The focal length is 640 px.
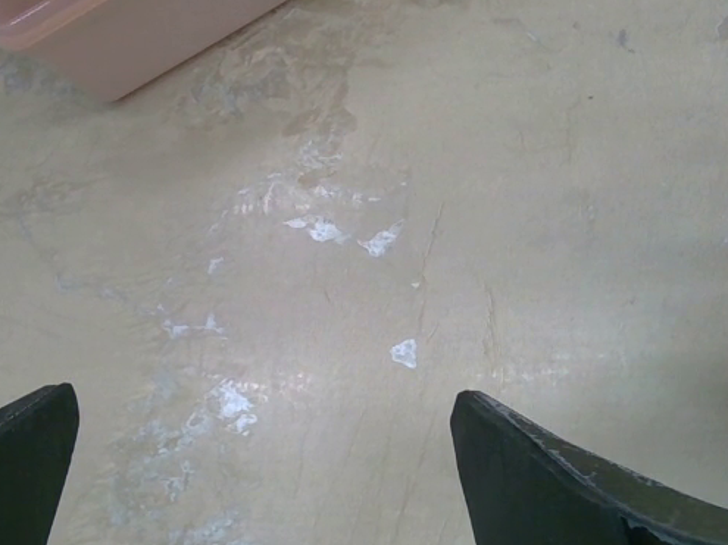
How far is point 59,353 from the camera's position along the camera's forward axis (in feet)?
1.33

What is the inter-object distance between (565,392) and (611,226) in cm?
10.1

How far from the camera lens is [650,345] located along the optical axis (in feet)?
1.23

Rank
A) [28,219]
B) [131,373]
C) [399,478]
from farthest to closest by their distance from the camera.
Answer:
1. [28,219]
2. [131,373]
3. [399,478]

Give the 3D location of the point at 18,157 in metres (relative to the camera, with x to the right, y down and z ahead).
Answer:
(-0.250, -0.083, 0.435)

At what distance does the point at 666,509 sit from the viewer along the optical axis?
0.272 ft

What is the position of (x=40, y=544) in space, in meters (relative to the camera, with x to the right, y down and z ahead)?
(-0.065, 0.055, 0.118)

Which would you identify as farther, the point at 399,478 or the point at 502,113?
the point at 502,113

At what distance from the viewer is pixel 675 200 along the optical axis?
38.9 centimetres

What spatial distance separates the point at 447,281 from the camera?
1.283ft

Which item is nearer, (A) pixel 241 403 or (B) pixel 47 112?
(A) pixel 241 403

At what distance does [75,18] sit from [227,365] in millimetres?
216

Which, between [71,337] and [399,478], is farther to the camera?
[71,337]

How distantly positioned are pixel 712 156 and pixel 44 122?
43.6cm

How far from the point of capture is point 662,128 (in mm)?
398

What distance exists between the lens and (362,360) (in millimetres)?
386

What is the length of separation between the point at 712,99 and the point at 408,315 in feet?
0.72

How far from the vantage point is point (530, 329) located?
1.251ft

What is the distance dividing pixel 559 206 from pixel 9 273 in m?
0.37

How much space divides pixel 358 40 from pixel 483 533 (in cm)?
36.6

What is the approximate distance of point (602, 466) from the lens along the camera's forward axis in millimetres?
101

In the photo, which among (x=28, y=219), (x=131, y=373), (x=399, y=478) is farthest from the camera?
(x=28, y=219)

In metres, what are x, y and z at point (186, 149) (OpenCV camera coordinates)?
(-0.122, -0.084, 0.424)
